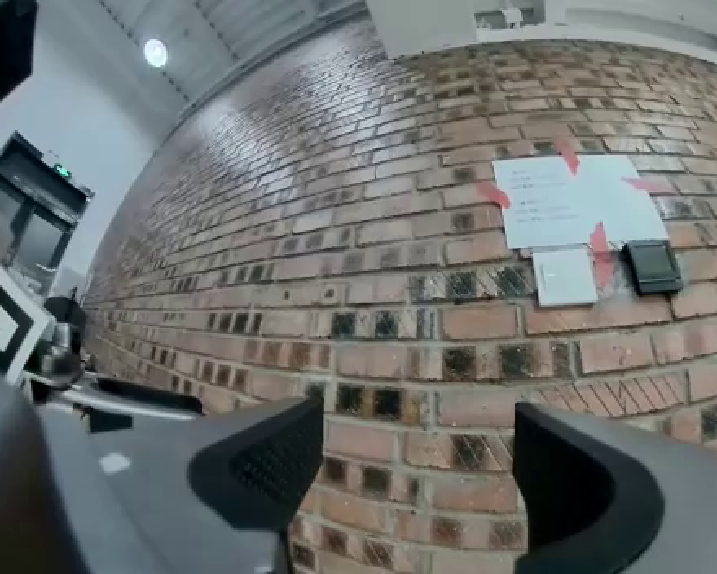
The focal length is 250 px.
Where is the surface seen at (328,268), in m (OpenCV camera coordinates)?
(-0.061, -0.037, 0.502)

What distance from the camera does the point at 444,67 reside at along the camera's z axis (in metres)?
0.655

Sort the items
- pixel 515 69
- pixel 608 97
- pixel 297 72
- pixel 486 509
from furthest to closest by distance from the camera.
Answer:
pixel 297 72 > pixel 515 69 > pixel 608 97 > pixel 486 509

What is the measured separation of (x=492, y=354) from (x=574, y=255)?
7.92 inches

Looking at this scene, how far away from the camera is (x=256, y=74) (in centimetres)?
230.0

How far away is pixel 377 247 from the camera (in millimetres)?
467

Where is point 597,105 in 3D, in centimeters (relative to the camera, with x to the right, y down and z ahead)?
(55.7, -46.0, 33.9)

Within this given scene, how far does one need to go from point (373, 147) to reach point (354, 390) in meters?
0.576

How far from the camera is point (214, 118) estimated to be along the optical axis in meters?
2.021

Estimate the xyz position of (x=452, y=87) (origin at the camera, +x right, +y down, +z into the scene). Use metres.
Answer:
(0.252, -0.605, 0.581)

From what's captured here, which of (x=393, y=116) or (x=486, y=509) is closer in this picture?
(x=486, y=509)

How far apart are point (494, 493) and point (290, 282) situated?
516mm

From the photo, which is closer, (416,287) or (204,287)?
(416,287)

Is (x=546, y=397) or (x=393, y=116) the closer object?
(x=546, y=397)

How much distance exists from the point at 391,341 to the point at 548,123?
587 millimetres

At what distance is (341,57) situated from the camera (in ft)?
3.840

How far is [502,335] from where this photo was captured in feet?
0.993

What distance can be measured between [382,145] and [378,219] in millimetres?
248

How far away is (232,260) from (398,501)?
68.7 centimetres

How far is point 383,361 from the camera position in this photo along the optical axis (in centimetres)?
37.4

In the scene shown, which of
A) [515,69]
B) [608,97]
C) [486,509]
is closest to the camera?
[486,509]

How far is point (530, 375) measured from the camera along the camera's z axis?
265 millimetres

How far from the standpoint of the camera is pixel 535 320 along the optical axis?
0.939ft
